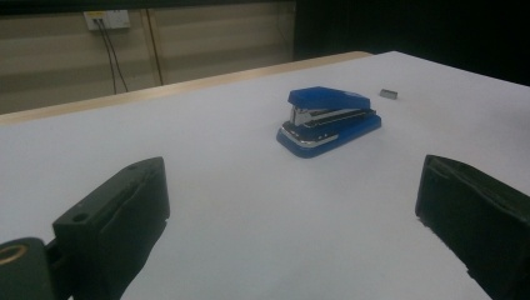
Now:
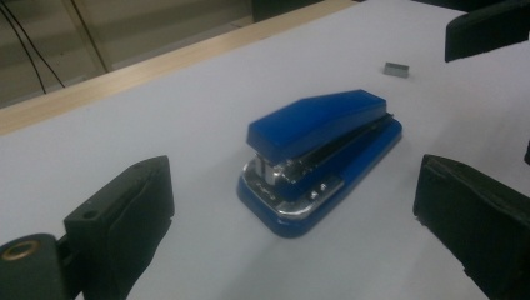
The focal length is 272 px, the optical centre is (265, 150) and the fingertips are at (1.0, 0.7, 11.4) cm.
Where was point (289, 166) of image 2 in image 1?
[308, 119]
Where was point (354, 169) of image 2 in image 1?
[345, 133]
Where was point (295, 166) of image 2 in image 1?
[311, 121]
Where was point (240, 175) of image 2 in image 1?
[279, 128]
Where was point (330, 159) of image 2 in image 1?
[332, 123]
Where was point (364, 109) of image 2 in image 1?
[355, 99]
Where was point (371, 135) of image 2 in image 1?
[359, 119]
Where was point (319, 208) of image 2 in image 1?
[322, 145]
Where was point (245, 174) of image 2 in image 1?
[282, 125]
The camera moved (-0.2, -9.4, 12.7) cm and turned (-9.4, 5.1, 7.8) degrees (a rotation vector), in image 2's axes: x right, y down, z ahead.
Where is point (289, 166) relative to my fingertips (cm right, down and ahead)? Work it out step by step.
Match in image 1: (308, 119)
Lens distortion: small
Without the rotation = (308, 119) rotated by (9.4, -5.1, -7.8) degrees = (277, 69)
Disparity in y = 69 − 166 = -97 px
Pixels from centre = 69 − 150 = -81 px
Depth = (focal length × move down − pixels from centre × move ahead) ÷ disparity = (272 × (-9.4) − (-81) × 12.7) ÷ (-97) = (-2556.8 − (-1028.7)) ÷ (-97) = -1528.1 ÷ (-97) = 15.8 cm
Right of the camera = (x − centre x) × depth ÷ focal length = (289 − 265) × 15.8 ÷ 272 = 1.4 cm
Down from the camera = (y − centre y) × depth ÷ focal length = (166 − 150) × 15.8 ÷ 272 = 0.9 cm
From the fingertips = (right, down, depth) − fingertips = (1.4, 0.9, 15.8) − (1.0, 0.7, 11.4) = (0.4, 0.2, 4.4) cm
Between the fingers? no
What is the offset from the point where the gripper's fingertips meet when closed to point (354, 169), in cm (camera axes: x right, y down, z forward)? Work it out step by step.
Match in image 1: (345, 133)
Lens distortion: small
Without the rotation = (345, 133) rotated by (9.4, -5.1, -7.8) degrees = (315, 79)
Disparity in y = 79 − 169 = -90 px
Pixels from centre = 79 − 150 = -71 px
Depth = (focal length × move down − pixels from centre × move ahead) ÷ disparity = (272 × (-9.4) − (-71) × 12.7) ÷ (-90) = (-2556.8 − (-901.7)) ÷ (-90) = -1655.1 ÷ (-90) = 18.4 cm
Right of the camera = (x − centre x) × depth ÷ focal length = (354 − 265) × 18.4 ÷ 272 = 6.0 cm
Down from the camera = (y − centre y) × depth ÷ focal length = (169 − 150) × 18.4 ÷ 272 = 1.3 cm
From the fingertips = (right, down, depth) − fingertips = (6.0, 1.3, 18.4) − (1.0, 0.7, 11.4) = (5.0, 0.6, 7.0) cm
Between the fingers? no
